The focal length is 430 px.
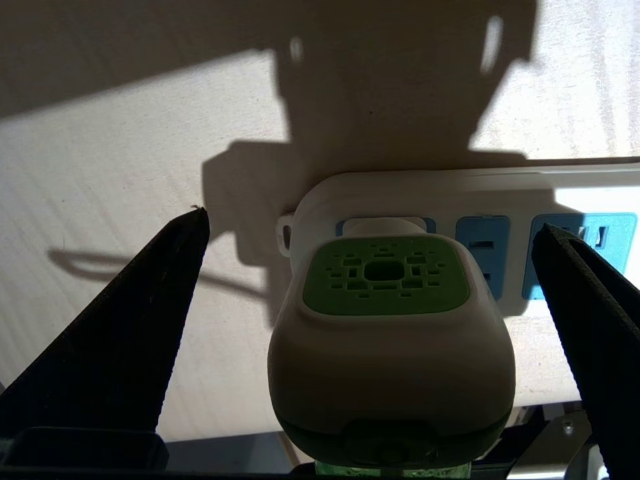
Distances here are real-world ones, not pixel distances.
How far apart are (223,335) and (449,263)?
0.476 ft

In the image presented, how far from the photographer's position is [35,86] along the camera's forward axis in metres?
0.169

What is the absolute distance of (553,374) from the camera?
20.7 centimetres

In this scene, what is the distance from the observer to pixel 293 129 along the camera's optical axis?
0.166m

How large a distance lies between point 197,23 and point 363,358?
13.2 cm

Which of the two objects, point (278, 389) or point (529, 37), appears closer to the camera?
point (278, 389)

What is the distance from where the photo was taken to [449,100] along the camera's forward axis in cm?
15.5

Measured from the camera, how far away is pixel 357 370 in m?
0.079

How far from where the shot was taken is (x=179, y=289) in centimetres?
11.0

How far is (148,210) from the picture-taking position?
7.38 inches

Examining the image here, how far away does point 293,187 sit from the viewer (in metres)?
0.176

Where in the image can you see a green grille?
(387,297)

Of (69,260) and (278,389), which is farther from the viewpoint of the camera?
(69,260)

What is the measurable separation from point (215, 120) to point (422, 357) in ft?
0.413

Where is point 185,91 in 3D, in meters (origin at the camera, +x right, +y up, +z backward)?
(-0.050, 0.055, -0.164)

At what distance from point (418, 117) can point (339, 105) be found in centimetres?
2.9

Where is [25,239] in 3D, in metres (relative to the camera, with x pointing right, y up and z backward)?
(-0.133, 0.000, -0.201)
